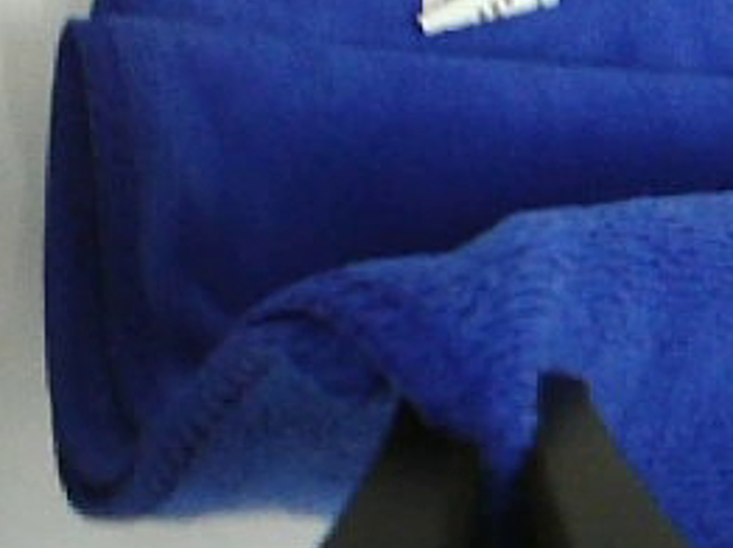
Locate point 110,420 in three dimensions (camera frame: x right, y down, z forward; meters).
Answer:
(-0.038, 0.021, 0.215)

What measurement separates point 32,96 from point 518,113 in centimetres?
8.2

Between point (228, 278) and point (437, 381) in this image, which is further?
point (228, 278)

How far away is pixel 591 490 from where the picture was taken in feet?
0.317

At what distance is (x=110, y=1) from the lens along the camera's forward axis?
22.1 cm

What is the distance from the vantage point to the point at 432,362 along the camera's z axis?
11.3 centimetres

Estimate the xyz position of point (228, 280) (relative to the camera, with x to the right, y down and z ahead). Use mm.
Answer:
(-21, 1, 219)

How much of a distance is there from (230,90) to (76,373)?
4.9cm

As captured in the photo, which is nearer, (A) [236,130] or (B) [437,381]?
(B) [437,381]

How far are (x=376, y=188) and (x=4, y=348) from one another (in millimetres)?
62

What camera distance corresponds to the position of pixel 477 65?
24.1 centimetres

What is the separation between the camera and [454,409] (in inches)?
4.30

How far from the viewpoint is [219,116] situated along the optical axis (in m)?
0.221

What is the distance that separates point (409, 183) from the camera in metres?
0.232

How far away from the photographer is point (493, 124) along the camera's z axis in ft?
0.786

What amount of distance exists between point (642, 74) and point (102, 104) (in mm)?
101

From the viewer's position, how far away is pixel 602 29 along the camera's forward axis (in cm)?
25.7

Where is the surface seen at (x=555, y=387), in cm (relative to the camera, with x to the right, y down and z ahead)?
(1.6, 0.9, 11.5)

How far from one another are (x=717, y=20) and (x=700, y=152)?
0.030m

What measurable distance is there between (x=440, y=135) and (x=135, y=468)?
0.074 m
